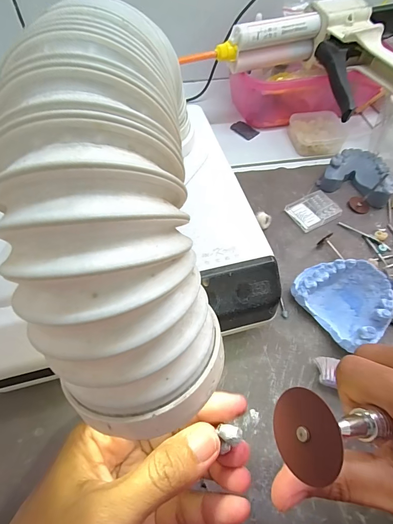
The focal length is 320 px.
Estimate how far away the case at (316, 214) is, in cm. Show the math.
Edges: (293, 221), (333, 200)
Physical size: about 4.4 cm
Size in pixels = sqrt((333 - 293)^2 + (221 - 200)^2) = 45 px
Depth = focal length * physical size / size in pixels = 320 * 4.4 / 45 = 31.3 cm
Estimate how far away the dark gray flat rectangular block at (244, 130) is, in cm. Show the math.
Edges: (233, 123), (254, 137)
Physical size: about 3.2 cm
Size in pixels = sqrt((254 - 233)^2 + (137 - 123)^2) = 25 px
Depth = focal length * physical size / size in pixels = 320 * 3.2 / 25 = 41.0 cm
